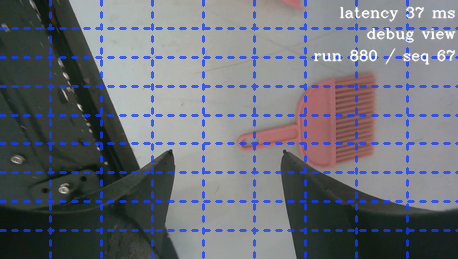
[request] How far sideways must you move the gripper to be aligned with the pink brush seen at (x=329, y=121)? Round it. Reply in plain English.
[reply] Lining my fingers up with the pink brush seen at (x=329, y=121) takes a sideways move of 13 cm right.
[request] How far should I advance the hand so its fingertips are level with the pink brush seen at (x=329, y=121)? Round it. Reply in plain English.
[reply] The forward distance from the fingertips along the approach axis to the pink brush seen at (x=329, y=121) is 12 cm.
